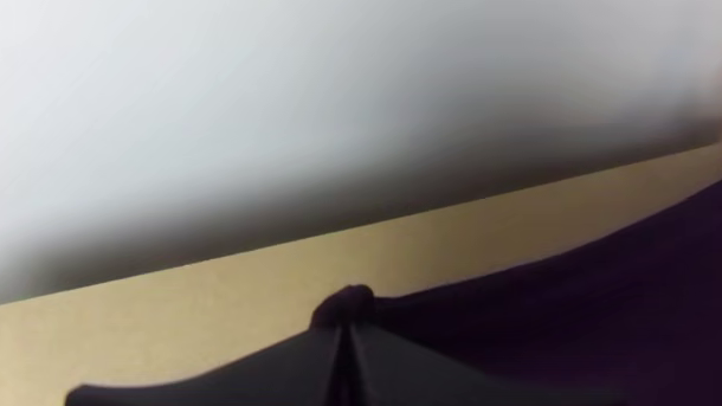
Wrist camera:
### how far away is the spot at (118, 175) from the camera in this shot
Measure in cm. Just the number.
27.7

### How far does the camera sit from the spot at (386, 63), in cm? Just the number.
29.1

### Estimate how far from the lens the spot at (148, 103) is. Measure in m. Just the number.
0.248

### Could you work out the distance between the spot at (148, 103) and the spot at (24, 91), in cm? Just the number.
9.6

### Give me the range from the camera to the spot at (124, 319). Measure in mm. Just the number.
188

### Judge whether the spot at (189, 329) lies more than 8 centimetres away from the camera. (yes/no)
yes

